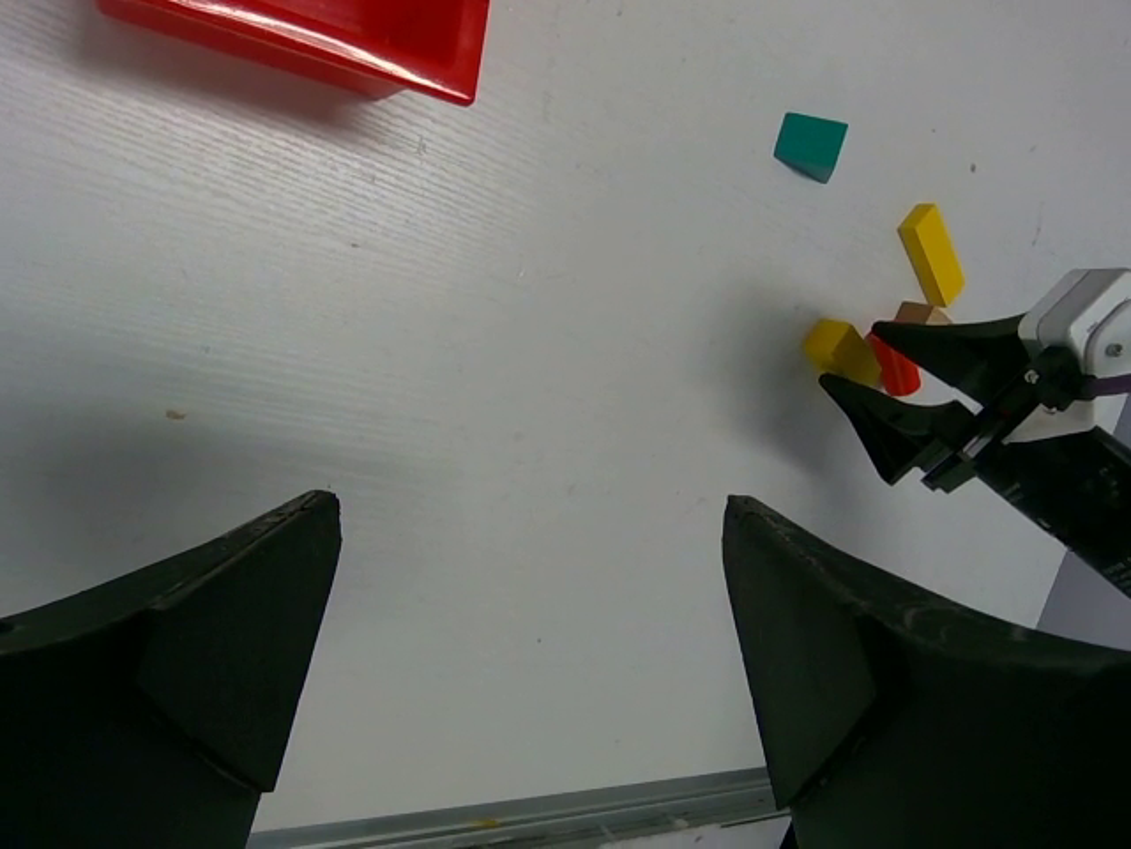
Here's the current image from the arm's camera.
Operator: Suppose the planner mirrors the frame horizontally. Which side, right or left, holds the small yellow block near (925, 237)?
Robot: left
Operator: If this image were displayed normally, would the plain block near (810, 142) show up on the left or right half?
Robot: right
